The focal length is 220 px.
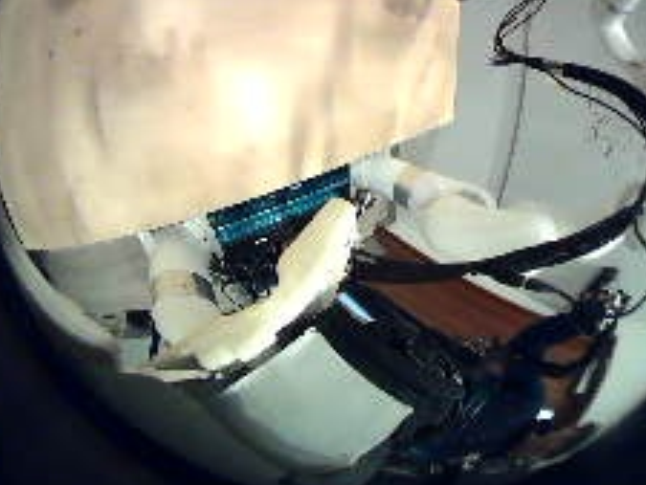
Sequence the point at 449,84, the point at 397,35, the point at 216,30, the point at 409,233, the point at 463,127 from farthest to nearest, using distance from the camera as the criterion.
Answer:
1. the point at 409,233
2. the point at 463,127
3. the point at 449,84
4. the point at 397,35
5. the point at 216,30

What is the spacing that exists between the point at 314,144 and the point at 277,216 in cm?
18.7

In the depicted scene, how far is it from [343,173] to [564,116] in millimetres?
1003

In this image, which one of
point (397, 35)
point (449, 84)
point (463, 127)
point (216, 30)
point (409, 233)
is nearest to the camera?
point (216, 30)

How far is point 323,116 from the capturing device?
33.6 centimetres

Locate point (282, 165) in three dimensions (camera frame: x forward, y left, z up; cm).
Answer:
(36.3, 7.1, 12.4)

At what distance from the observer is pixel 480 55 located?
57.9 centimetres

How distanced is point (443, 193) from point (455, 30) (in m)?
0.53

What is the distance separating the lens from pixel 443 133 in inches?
41.46

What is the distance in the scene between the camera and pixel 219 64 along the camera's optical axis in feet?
0.70

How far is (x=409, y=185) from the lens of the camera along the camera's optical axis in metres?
0.41

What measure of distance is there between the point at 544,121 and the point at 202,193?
4.060ft

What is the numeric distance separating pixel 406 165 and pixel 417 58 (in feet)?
0.88

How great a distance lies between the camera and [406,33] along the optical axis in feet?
0.93

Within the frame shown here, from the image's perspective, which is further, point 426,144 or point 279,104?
point 426,144

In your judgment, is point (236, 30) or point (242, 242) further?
point (242, 242)

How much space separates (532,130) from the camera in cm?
63.4

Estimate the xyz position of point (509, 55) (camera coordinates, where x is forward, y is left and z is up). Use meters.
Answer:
(0.184, -0.324, 0.272)

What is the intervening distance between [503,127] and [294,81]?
1.09m

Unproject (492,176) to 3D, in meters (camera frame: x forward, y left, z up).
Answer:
(0.978, -0.930, 0.260)

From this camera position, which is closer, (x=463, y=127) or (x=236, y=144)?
(x=236, y=144)

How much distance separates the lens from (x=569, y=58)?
283 mm

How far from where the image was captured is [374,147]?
1.477ft
